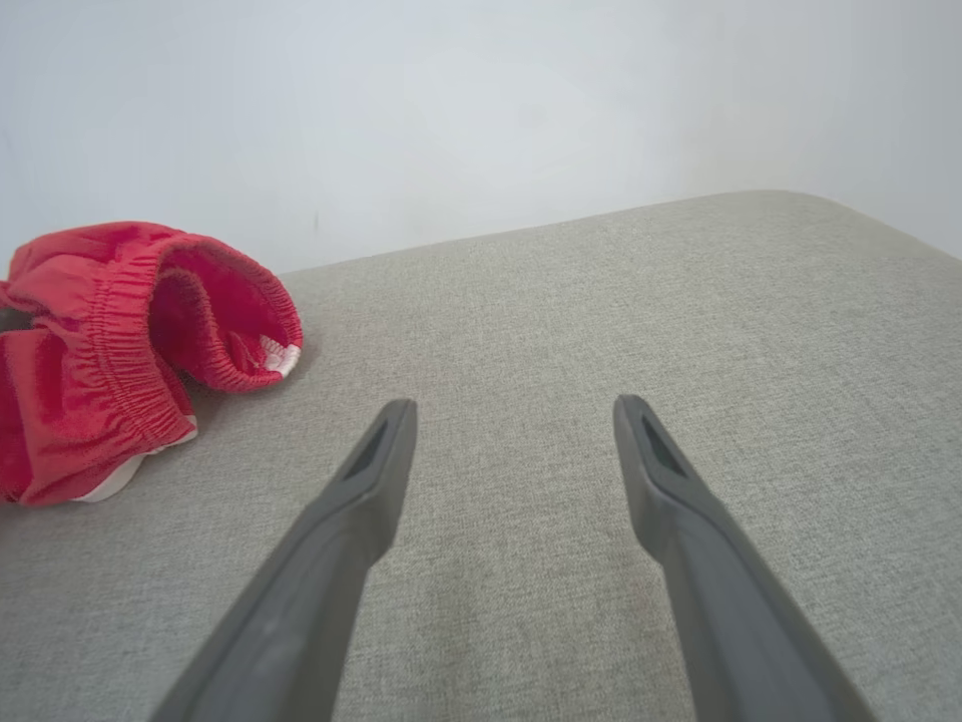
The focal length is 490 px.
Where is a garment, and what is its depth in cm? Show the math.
Location: (80, 350)
Endpoints: (4, 280), (133, 473)
Size in pixels = √((133 − 4)² + (473 − 280)²) = 232 px
True size ≈ 8.8 cm
Distance = focal length × true size ÷ size in pixels = 490 × 8.8 ÷ 232 = 18.6 cm
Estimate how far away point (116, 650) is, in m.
0.156
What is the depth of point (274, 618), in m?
0.063
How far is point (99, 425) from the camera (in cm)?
18.5
